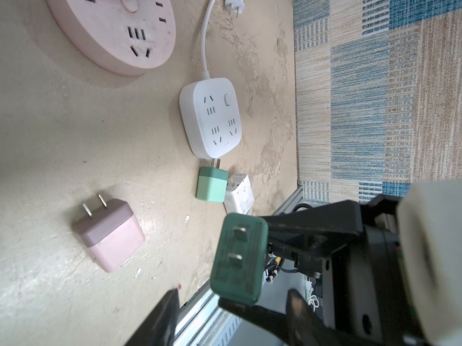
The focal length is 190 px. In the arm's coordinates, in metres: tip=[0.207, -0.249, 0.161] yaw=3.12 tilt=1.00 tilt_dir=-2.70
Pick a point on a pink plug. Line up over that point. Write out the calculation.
Pink plug: pixel (110, 233)
Spot straight below the gripper: (215, 272)
Error right in the image ≈ -0.001 m
Error up in the image ≈ -0.007 m (measured parallel to the ground, though from here the point appears above the landing spot)
Image right, in the arm's axes = (cos(yaw), sin(yaw)) = (cos(3.12), sin(3.12)) = (-1.000, 0.022)
Image up, in the arm's axes = (-sin(yaw), cos(yaw)) = (-0.022, -1.000)
Move = error right × image right + error up × image up = -0.001 × (-1.000, 0.022) + (-0.007) × (-0.022, -1.000) = (0.001, 0.007) m
Target = tip + move = (0.207, -0.249) + (0.001, 0.007) = (0.208, -0.242) m
Length of the move = √(0.001² + 0.007²) = 0.007 m
Lined up to begin with (within 0.02 m)? 0.007 < 0.02, so yes
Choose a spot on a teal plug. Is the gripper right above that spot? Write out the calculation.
Teal plug: pixel (212, 177)
Spot straight below the gripper: (215, 272)
Error right in the image ≈ 0.131 m
Error up in the image ≈ 0.025 m
Image right, in the arm's axes = (cos(yaw), sin(yaw)) = (cos(3.12), sin(3.12)) = (-1.000, 0.022)
Image up, in the arm's axes = (-sin(yaw), cos(yaw)) = (-0.022, -1.000)
Move = error right × image right + error up × image up = 0.131 × (-1.000, 0.022) + 0.025 × (-0.022, -1.000) = (-0.132, -0.022) m
Target = tip + move = (0.207, -0.249) + (-0.132, -0.022) = (0.075, -0.271) m
Length of the move = √((-0.132)² + (-0.022)²) = 0.134 m
Lined up (within 0.02 m)? 0.134 ≥ 0.02, so no
